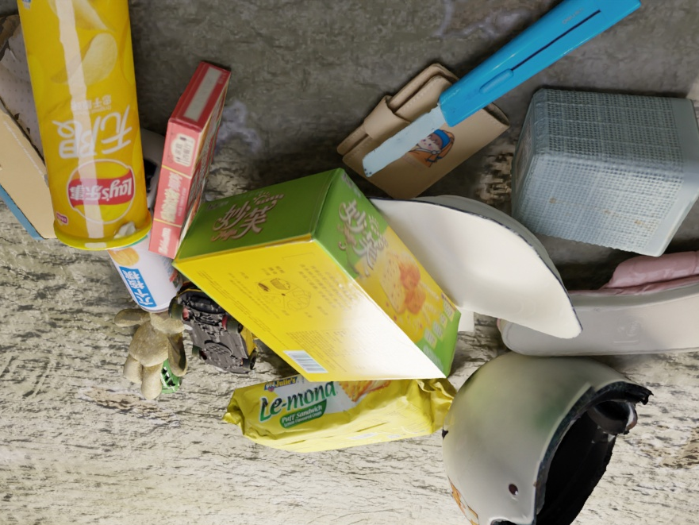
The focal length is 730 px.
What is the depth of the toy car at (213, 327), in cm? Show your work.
Opposite edges: (171, 300), (252, 369)
Actual span ≈ 10.6 cm
Span in the image = √((252 - 171)² + (369 - 300)²) = 106 px
Distance from the camera = focal length · actual span / span in the image = 730 · 10.6 / 106 = 73.0 cm
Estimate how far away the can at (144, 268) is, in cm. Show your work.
Opposite edges: (132, 244), (167, 309)
Actual span ≈ 7.1 cm
Span in the image = √((167 - 132)² + (309 - 244)²) = 74 px
Distance from the camera = focal length · actual span / span in the image = 730 · 7.1 / 74 = 70.0 cm
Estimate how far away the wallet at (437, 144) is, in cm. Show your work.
Opposite edges: (377, 187), (493, 103)
Actual span ≈ 11.2 cm
Span in the image = √((493 - 377)² + (187 - 103)²) = 143 px
Distance from the camera = focal length · actual span / span in the image = 730 · 11.2 / 143 = 57.2 cm
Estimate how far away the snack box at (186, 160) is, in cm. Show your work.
Opposite edges: (207, 62), (165, 256)
Actual span ≈ 15.9 cm
Span in the image = √((207 - 165)² + (256 - 62)²) = 198 px
Distance from the camera = focal length · actual span / span in the image = 730 · 15.9 / 198 = 58.6 cm
